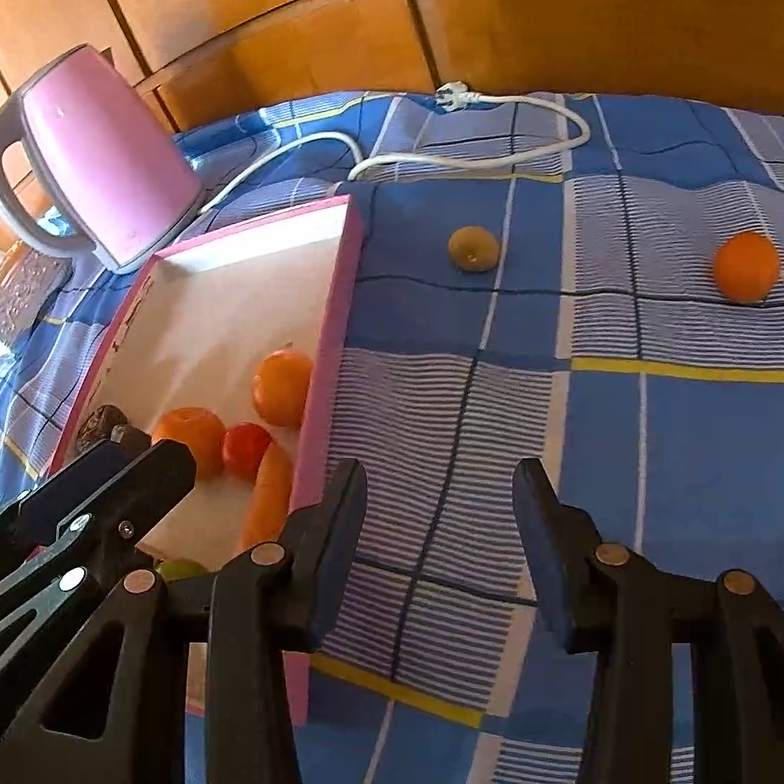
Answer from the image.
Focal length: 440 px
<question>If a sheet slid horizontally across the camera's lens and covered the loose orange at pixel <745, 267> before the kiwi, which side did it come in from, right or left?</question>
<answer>right</answer>
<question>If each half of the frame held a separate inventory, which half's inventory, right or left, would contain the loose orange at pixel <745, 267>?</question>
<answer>right</answer>
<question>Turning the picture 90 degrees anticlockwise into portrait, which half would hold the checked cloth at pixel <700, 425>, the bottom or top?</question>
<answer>top</answer>
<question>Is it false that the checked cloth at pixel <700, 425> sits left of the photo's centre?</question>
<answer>yes</answer>
